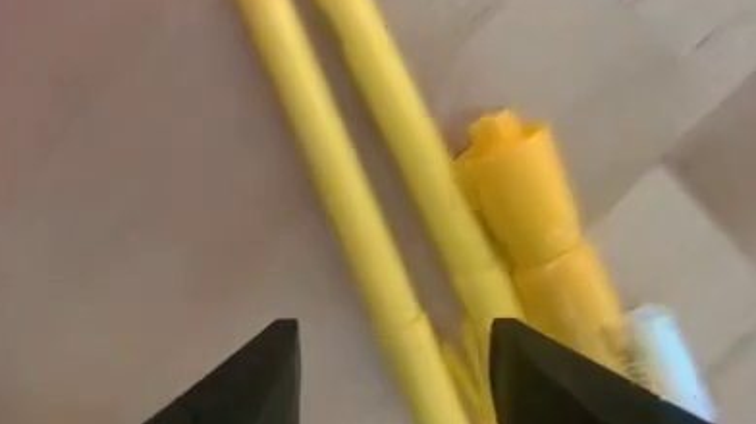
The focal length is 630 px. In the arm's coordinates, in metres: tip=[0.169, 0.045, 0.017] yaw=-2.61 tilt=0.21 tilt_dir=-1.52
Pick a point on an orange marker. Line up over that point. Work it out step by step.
Orange marker: pixel (540, 232)
Going straight down, the gripper lands at: (368, 323)
Offset right in the picture: about 0.032 m
Offset up in the picture: about 0.018 m
Picture right, in the arm's axes = (cos(yaw), sin(yaw)) = (cos(-2.61), sin(-2.61)) = (-0.862, -0.507)
Picture up, in the arm's axes = (-sin(yaw), cos(yaw)) = (0.507, -0.862)
Move = offset right * picture right + offset up * picture up = 0.032 * (-0.862, -0.507) + 0.018 * (0.507, -0.862) = (-0.018, -0.032) m
Goal = tip + move = (0.169, 0.045) + (-0.018, -0.032) = (0.151, 0.013) m
Length of the move = sqrt((-0.018)^2 + (-0.032)^2) = 0.037 m
Lined up before moving (within 0.02 m)? 0.037 >= 0.02, so no
